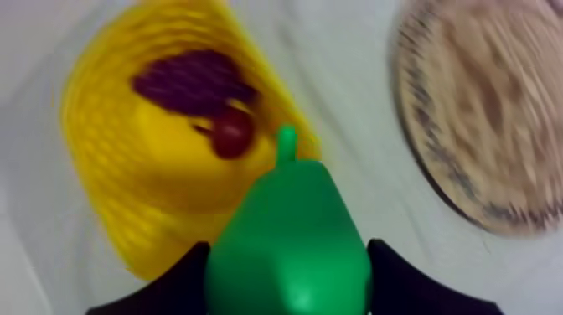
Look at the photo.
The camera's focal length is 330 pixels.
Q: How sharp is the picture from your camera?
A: The picture is blurry, with soft edges and little fine detail.
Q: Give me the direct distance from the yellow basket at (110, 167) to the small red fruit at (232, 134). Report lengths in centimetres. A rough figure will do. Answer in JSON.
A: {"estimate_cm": 13}
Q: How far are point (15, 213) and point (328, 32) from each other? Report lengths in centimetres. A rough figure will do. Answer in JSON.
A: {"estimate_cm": 55}
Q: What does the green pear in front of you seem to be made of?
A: It seems to be made of smooth, slightly shiny plastic.
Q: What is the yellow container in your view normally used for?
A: Holding or carrying small items
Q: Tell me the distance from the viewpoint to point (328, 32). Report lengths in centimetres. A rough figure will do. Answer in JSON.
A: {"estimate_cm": 33}
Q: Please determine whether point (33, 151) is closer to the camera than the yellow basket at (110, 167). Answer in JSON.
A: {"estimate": false}
